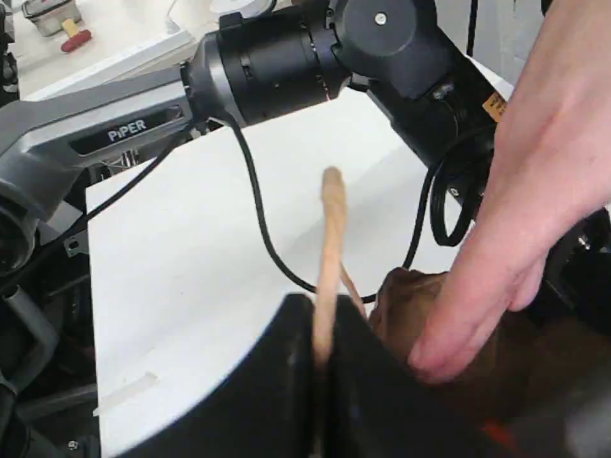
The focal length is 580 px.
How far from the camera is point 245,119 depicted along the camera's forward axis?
0.358 meters

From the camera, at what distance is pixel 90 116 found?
0.359 meters

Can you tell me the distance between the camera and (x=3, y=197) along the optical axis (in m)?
0.358

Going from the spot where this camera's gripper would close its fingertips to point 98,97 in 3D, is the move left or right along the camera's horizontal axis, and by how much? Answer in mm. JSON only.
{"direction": "left", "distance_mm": 134}

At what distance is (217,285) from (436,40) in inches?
21.26

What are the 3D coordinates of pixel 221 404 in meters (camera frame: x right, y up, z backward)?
(-0.011, -0.022, -0.075)

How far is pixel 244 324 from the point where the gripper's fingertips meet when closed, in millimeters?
620

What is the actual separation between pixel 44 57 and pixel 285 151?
1.110m

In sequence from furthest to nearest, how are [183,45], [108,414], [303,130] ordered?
[183,45] > [303,130] > [108,414]

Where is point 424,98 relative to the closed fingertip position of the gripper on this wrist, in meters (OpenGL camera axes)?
(0.067, 0.099, -0.210)

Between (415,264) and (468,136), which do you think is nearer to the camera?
(468,136)

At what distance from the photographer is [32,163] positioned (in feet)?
1.189

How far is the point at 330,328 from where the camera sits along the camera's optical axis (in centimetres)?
10.1

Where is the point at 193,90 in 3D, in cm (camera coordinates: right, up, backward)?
(-6.8, 8.5, -35.1)

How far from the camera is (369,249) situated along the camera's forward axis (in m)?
0.752

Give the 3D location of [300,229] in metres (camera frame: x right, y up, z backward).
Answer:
(-0.007, 0.000, -0.821)

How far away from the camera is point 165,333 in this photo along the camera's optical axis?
0.761 metres

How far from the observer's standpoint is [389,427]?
69mm

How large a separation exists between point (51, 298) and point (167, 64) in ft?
4.048

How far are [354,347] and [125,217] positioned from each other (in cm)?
93.1

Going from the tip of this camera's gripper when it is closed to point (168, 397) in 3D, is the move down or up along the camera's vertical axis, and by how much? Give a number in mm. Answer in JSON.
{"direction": "down", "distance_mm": 171}

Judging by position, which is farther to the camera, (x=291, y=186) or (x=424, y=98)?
(x=291, y=186)

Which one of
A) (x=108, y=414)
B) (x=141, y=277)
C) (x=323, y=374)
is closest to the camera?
(x=323, y=374)

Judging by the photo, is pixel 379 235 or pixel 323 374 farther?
pixel 379 235

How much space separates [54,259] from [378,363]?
245.3cm

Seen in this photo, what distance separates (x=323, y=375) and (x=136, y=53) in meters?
1.499

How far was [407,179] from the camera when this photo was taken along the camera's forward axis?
0.825m
